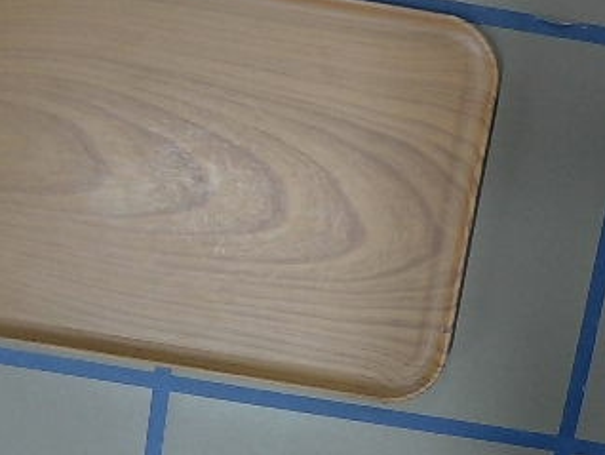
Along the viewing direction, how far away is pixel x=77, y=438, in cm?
around 55.1 centimeters
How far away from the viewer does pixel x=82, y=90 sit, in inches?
around 19.9 inches
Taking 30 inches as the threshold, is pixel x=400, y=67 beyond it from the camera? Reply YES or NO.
NO
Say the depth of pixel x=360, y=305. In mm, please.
around 514 millimeters
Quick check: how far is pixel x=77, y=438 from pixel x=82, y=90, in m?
around 0.209 meters
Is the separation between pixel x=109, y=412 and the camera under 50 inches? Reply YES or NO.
YES
